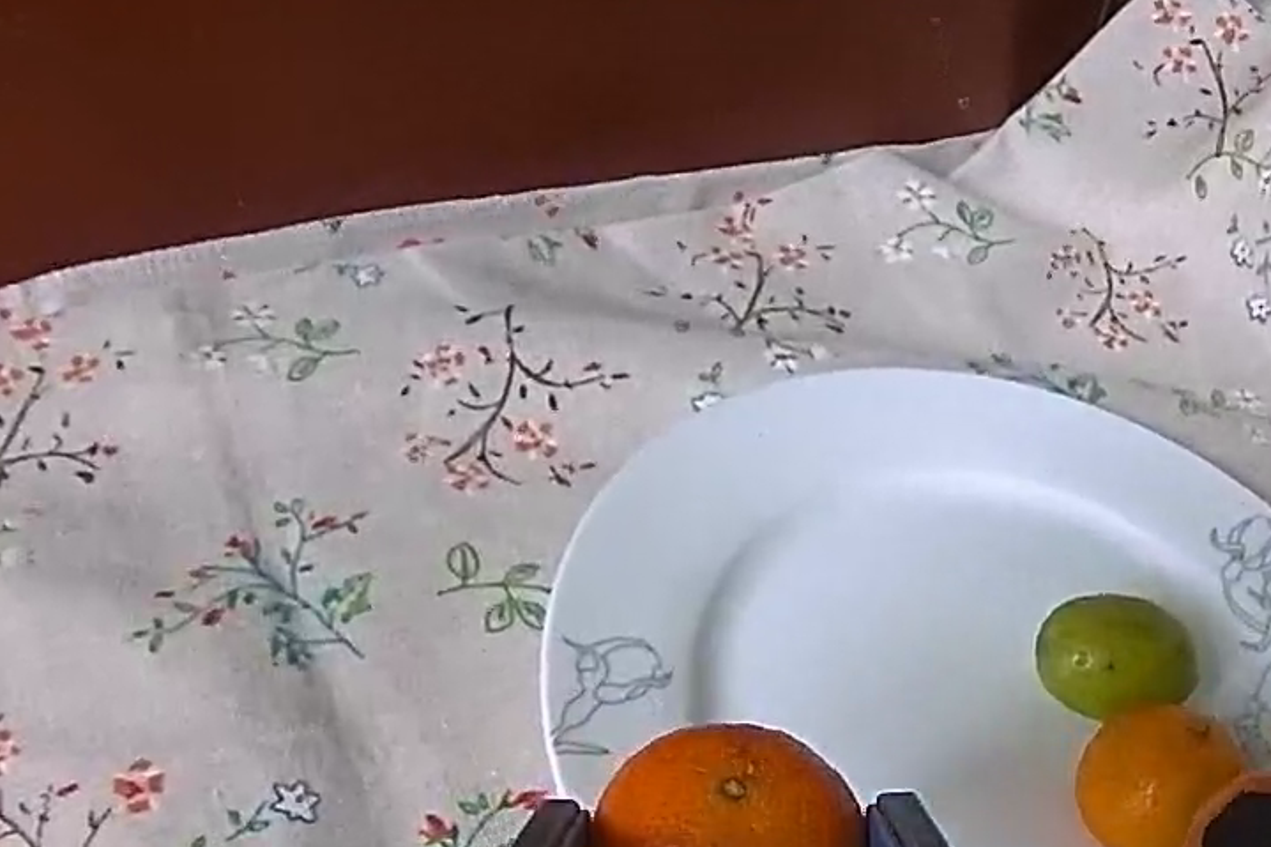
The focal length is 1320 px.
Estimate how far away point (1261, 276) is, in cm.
39.1
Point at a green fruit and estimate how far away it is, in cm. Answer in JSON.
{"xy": [1103, 658], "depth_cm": 26.3}
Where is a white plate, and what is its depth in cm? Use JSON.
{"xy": [838, 561], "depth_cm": 29.5}
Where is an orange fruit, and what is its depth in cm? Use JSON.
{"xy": [720, 840], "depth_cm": 14.0}
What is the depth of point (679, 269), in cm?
37.0
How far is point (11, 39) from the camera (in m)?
0.256
